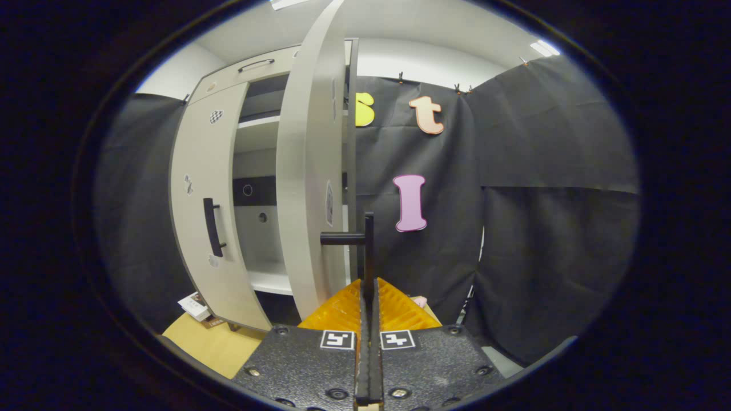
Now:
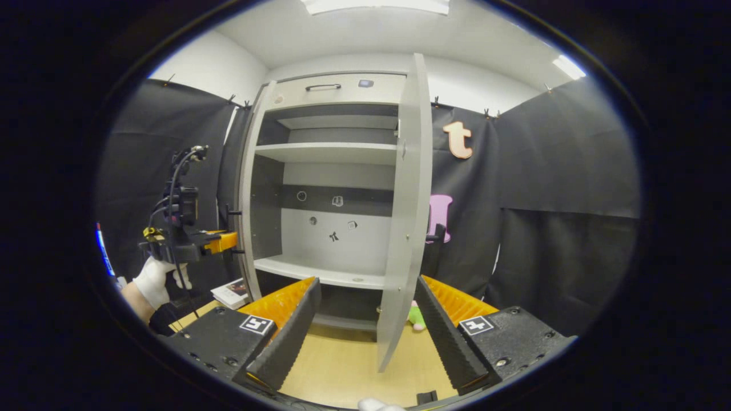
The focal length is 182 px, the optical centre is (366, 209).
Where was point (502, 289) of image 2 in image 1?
[492, 278]
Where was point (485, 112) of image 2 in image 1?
[456, 87]
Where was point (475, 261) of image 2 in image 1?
[458, 246]
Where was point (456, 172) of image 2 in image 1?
[427, 149]
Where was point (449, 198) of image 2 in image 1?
[421, 179]
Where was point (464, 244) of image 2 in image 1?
[443, 229]
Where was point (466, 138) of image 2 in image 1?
[435, 113]
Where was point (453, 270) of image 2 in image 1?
[434, 260]
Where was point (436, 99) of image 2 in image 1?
[400, 75]
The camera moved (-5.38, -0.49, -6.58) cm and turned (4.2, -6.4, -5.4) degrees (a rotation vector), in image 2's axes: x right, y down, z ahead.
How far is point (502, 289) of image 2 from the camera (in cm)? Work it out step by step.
Match in image 1: (492, 278)
Lens distortion: too large to triangulate
Depth ≈ 57.1 cm
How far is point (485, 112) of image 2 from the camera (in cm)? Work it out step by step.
Match in image 1: (456, 87)
Lens distortion: too large to triangulate
Depth ≈ 61.4 cm
